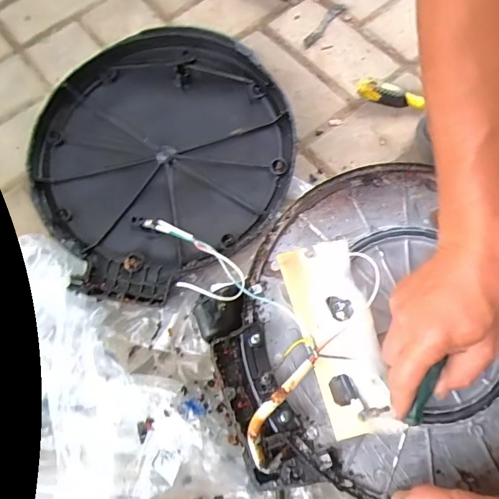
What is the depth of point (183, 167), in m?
0.46
